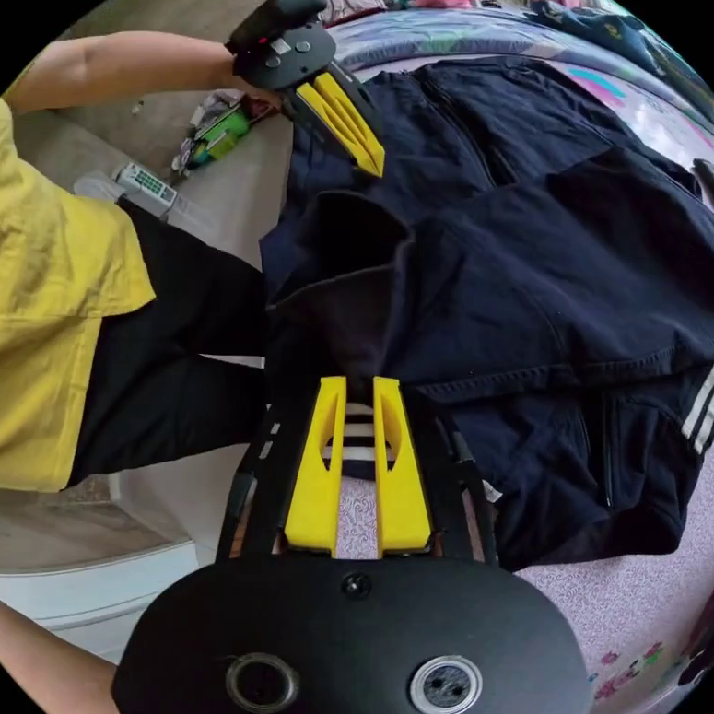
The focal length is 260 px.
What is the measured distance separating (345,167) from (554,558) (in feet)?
1.636

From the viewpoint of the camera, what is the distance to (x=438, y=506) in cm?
6.2

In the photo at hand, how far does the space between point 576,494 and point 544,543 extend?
0.144ft

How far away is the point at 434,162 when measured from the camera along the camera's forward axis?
0.261 metres

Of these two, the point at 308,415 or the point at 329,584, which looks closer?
the point at 329,584

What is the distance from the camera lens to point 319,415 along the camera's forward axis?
94 mm

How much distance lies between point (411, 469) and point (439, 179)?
12.26 inches

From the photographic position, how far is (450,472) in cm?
7.2

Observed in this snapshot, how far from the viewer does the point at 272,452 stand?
0.078m

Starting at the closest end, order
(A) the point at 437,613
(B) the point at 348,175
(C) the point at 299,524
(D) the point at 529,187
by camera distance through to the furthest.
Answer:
(A) the point at 437,613 → (C) the point at 299,524 → (D) the point at 529,187 → (B) the point at 348,175

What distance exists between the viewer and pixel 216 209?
1.774 metres

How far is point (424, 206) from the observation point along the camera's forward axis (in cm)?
25.8

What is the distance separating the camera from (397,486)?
0.223ft

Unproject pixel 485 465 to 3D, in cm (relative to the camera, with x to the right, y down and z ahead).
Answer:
(9.1, 7.5, 16.1)

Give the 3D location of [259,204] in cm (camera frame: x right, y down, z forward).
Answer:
(-64.2, -102.9, 152.0)

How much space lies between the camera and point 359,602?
0.119 ft

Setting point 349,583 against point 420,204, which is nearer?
point 349,583

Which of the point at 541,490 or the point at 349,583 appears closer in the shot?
the point at 349,583

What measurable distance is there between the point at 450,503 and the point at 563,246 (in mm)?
247

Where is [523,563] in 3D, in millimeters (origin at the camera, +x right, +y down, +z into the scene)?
(133, 158, 137)

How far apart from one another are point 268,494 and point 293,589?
0.030 m

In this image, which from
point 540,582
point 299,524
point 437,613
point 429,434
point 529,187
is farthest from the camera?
point 529,187

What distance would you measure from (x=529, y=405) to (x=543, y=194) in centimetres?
21.1
